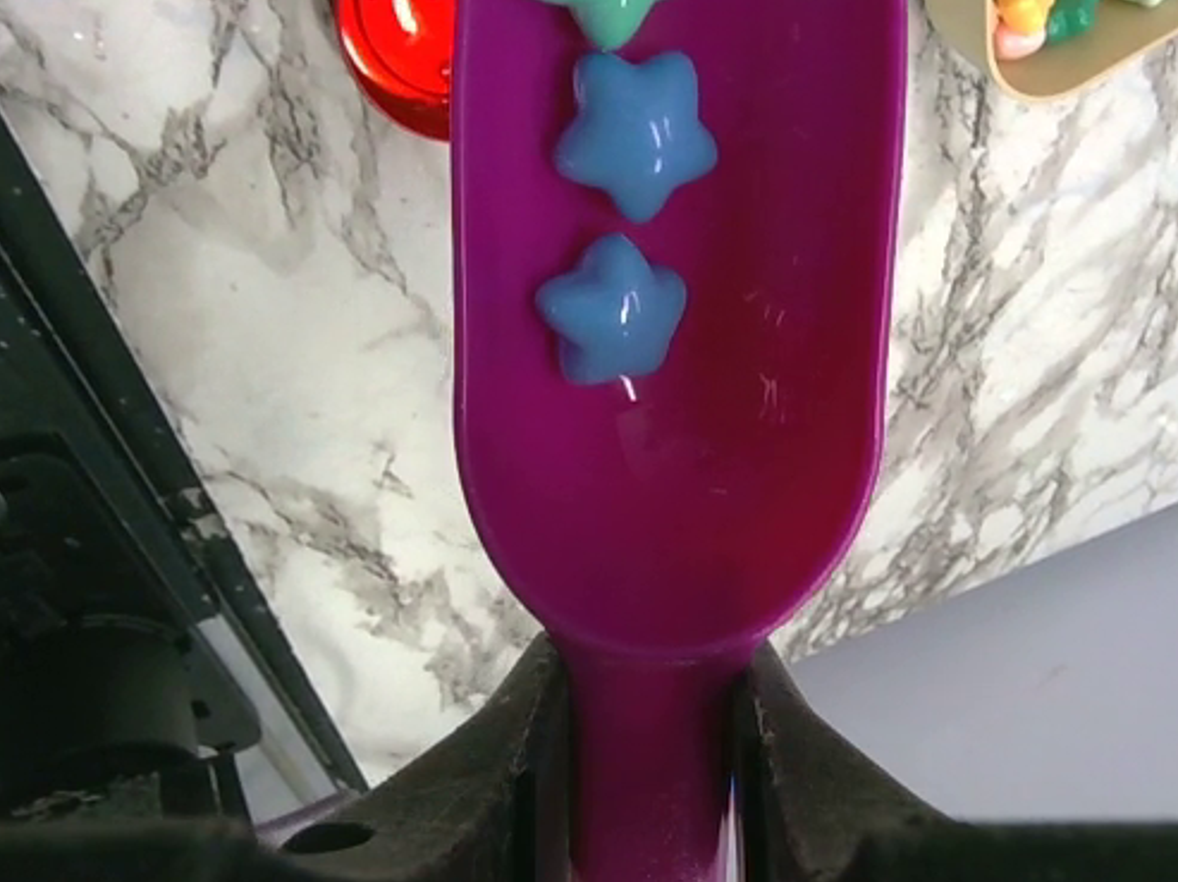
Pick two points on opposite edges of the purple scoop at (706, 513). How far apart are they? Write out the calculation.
Actual size ≈ 5.4 cm
Edges: (469, 513), (866, 513)
Apparent size = 866 - 469 = 397 px
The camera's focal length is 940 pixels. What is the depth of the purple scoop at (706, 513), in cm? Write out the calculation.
Distance from the camera = focal length × actual size / apparent size = 940 × 5.4 / 397 = 12.8 cm
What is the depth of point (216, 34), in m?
0.226
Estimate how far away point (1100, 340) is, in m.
0.524
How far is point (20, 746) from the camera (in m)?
0.290
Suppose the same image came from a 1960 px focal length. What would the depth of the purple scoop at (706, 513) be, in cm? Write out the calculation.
Distance from the camera = focal length × actual size / apparent size = 1960 × 5.4 / 397 = 26.7 cm
